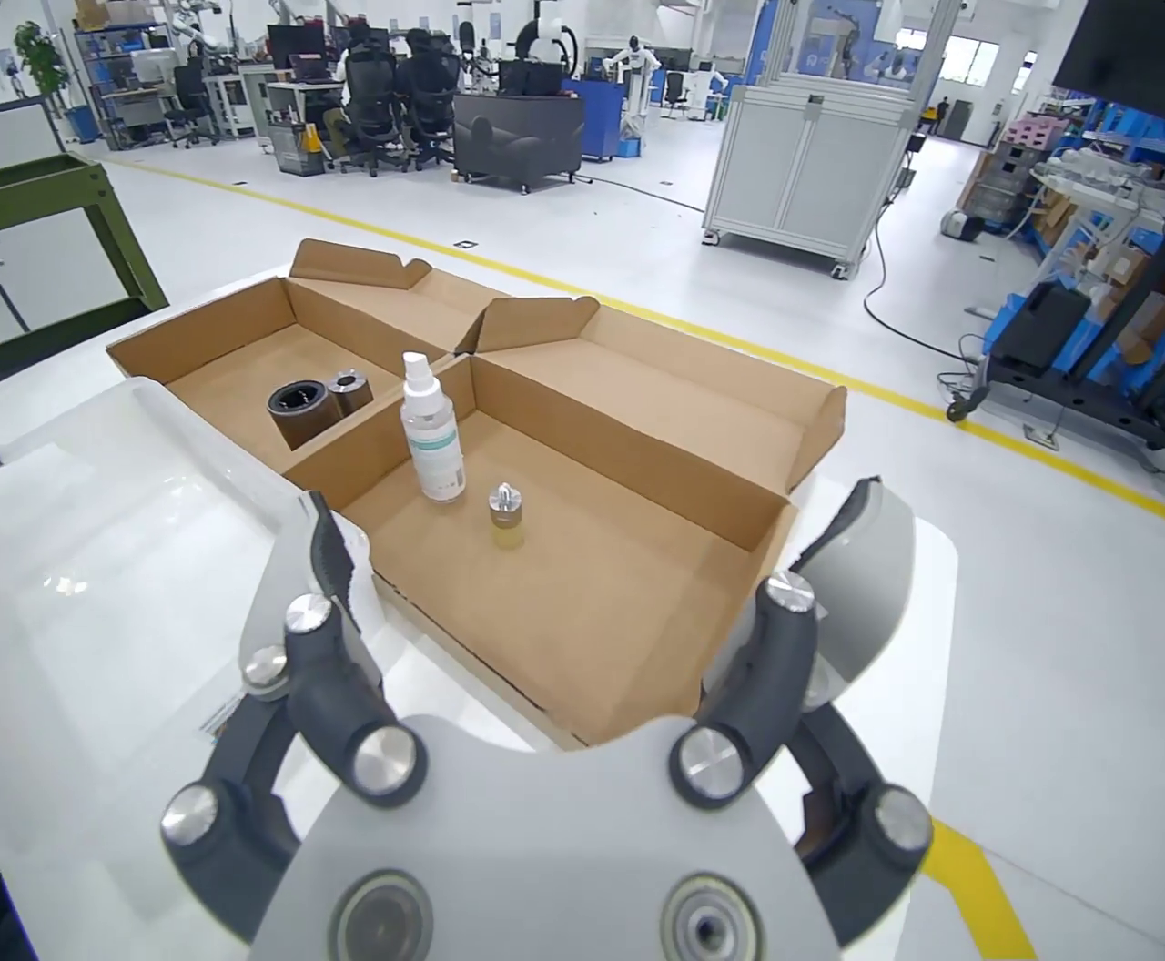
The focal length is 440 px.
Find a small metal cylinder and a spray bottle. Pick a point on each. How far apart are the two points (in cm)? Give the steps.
Small metal cylinder: pixel (352, 389), depth ~ 41.4 cm
Spray bottle: pixel (431, 436), depth ~ 33.5 cm
Offset in the image plane ~ 11.3 cm
Depth offset = 41.4 - 33.5 = 7.9 cm
Distance = sqrt(offset in the image plane**2 + depth offset**2) = sqrt(11.3**2 + 7.9**2) = 13.8 cm
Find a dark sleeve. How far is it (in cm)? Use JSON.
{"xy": [296, 409], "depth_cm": 36.5}
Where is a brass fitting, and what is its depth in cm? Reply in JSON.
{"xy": [508, 519], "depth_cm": 34.3}
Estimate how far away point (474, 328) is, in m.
0.438
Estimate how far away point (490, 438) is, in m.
0.443
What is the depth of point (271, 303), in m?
0.549
